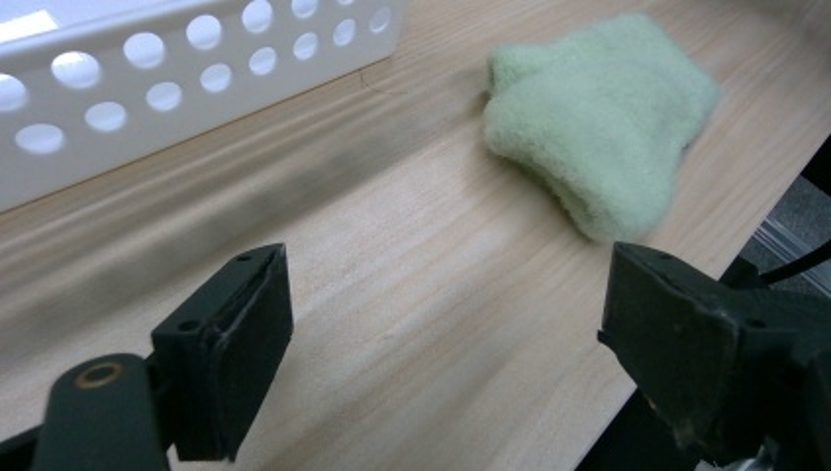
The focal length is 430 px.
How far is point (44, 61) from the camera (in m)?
0.088
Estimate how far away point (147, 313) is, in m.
0.110
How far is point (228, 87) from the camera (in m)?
0.127
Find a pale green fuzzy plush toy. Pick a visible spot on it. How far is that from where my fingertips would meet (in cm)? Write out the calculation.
Where the fingertips would meet: pixel (451, 264), depth: about 11.4 cm
Pale green fuzzy plush toy: pixel (604, 99), depth: about 14.6 cm
Forward = object depth - fingertip depth = 14.6 - 11.4 = 3.2 cm
Right of the fingertips: about 5.5 cm
Down from the fingertips: about -5.4 cm
Straight-line distance = sqrt(forward^2 + right^2 + down^2) = sqrt(3.2^2 + 5.5^2 + (-5.4)^2) = 8.3 cm
